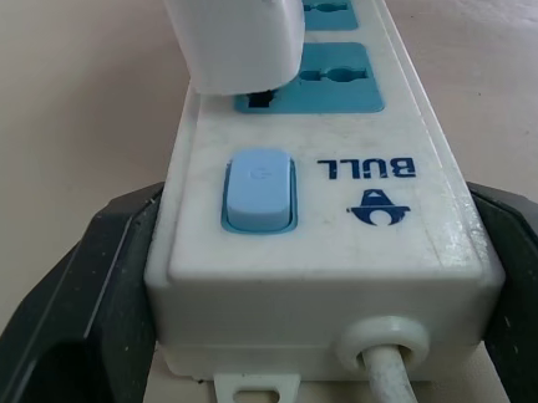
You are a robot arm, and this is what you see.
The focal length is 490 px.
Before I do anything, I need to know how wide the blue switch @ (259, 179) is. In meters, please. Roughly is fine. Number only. 0.01
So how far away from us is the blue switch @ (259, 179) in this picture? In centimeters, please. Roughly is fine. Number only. 9
